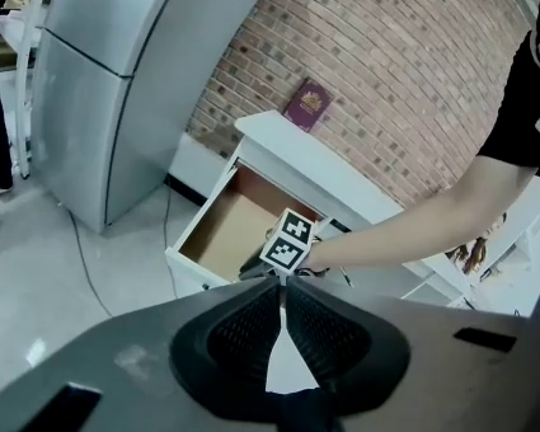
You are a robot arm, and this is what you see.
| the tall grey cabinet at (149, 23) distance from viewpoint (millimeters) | 263 |
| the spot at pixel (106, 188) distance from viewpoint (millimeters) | 546 |
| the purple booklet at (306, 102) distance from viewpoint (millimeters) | 762 |
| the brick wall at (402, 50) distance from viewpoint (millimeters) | 579 |
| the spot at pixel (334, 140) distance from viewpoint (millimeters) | 883 |
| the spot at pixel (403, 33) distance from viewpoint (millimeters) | 531 |
